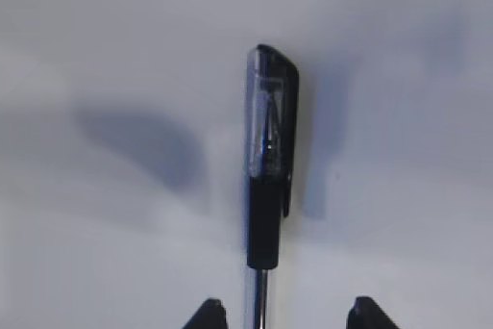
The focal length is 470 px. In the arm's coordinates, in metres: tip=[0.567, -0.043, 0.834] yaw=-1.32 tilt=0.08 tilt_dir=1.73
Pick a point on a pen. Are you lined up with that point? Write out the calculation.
Pen: at (272, 82)
Spot straight below the gripper: (291, 240)
Offset right in the image ≈ -0.006 m
Offset up in the image ≈ 0.051 m
Image right, in the arm's axes = (cos(yaw), sin(yaw)) = (cos(-1.32), sin(-1.32)) = (0.248, -0.969)
Image up, in the arm's axes = (-sin(yaw), cos(yaw)) = (0.969, 0.248)
Move = offset right × image right + offset up × image up = -0.006 × (0.248, -0.969) + 0.051 × (0.969, 0.248) = (0.048, 0.018) m
Goal = tip + move = (0.567, -0.043) + (0.048, 0.018) = (0.615, -0.025) m
Distance to move = √(0.048² + 0.018²) = 0.051 m
Lined up (within 0.02 m)? 0.051 ≥ 0.02, so no
